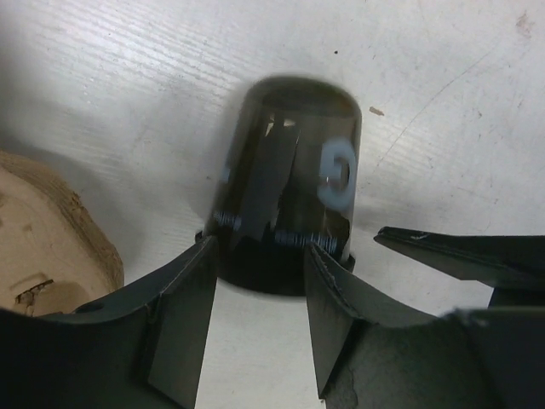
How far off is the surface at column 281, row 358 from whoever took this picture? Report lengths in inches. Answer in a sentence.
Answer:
Looking through the camera, the surface at column 281, row 358 is about 11.0 in away.
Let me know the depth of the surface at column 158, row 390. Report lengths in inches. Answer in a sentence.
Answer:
Measured from the camera, the surface at column 158, row 390 is 3.0 in away.
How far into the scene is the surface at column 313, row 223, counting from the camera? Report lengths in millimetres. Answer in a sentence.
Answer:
The camera is separated from the surface at column 313, row 223 by 156 mm.
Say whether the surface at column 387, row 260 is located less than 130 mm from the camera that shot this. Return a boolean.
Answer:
false
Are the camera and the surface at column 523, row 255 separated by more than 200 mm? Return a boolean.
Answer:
false
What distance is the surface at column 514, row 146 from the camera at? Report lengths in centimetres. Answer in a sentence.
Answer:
The range from the camera to the surface at column 514, row 146 is 27.4 cm.
